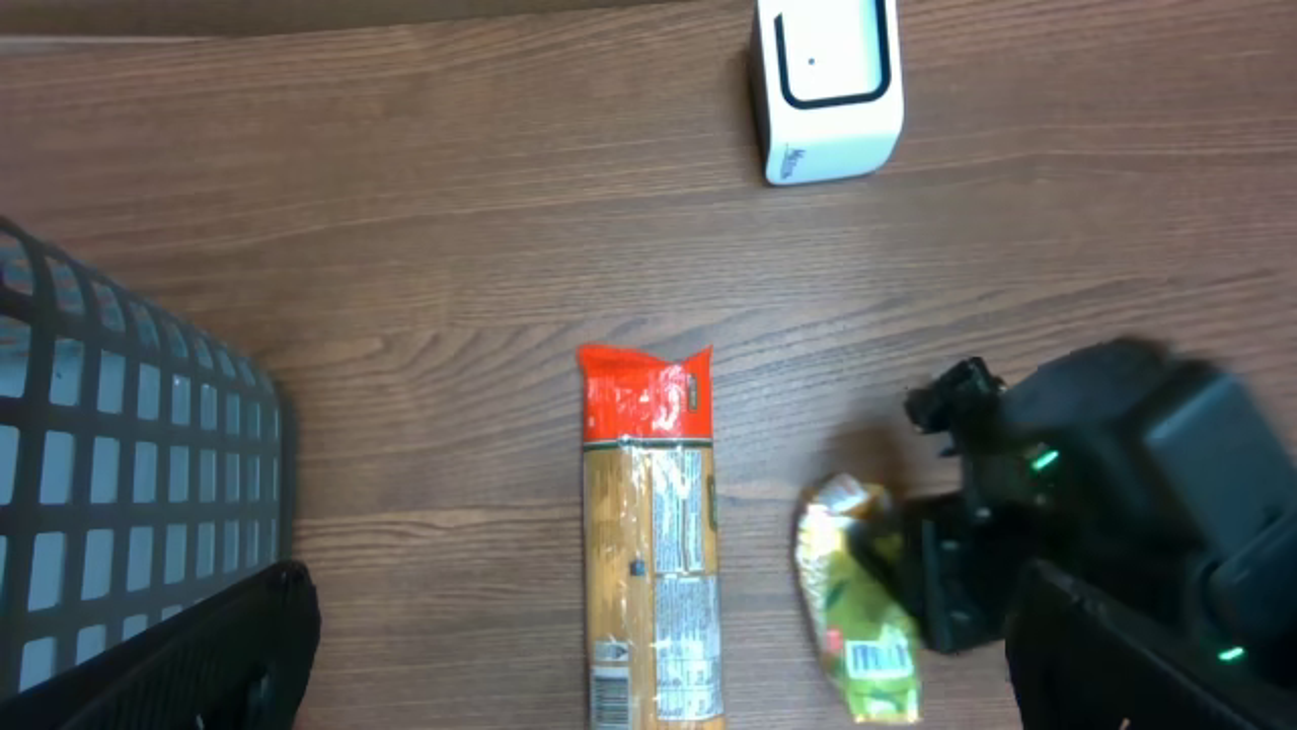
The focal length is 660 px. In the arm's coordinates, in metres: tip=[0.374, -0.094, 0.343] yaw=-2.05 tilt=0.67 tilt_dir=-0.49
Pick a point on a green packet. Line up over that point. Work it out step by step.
Green packet: at (862, 625)
Where the gripper would land: (643, 533)
Error right in the image ≈ 0.134 m
Error up in the image ≈ -0.053 m
Image right, in the arm's axes = (cos(yaw), sin(yaw)) = (cos(-2.05), sin(-2.05)) = (-0.461, -0.887)
Image up, in the arm's axes = (-sin(yaw), cos(yaw)) = (0.887, -0.461)
Move = error right × image right + error up × image up = 0.134 × (-0.461, -0.887) + (-0.053) × (0.887, -0.461) = (-0.109, -0.094) m
New position = tip + move = (0.374, -0.094) + (-0.109, -0.094) = (0.265, -0.188) m
Length of the move = √((-0.109)² + (-0.094)²) = 0.144 m
Already lined up (within 0.02 m)? 0.144 ≥ 0.02, so no
